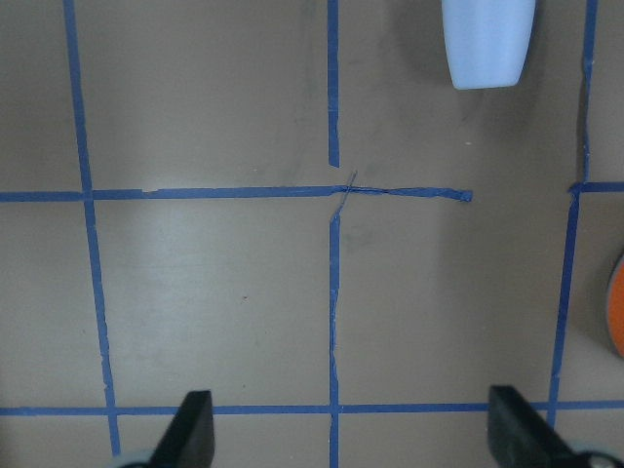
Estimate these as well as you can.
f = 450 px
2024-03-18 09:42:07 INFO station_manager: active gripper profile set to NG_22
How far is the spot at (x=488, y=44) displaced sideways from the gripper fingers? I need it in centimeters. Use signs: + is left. -13
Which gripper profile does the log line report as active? NG_22
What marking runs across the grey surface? A grid of blue lines
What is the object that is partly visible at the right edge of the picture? An orange object with a curved edge
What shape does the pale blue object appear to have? It has a tapered shape with straight sides that narrow towards a flat end.
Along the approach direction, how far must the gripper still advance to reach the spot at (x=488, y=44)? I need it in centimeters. 22
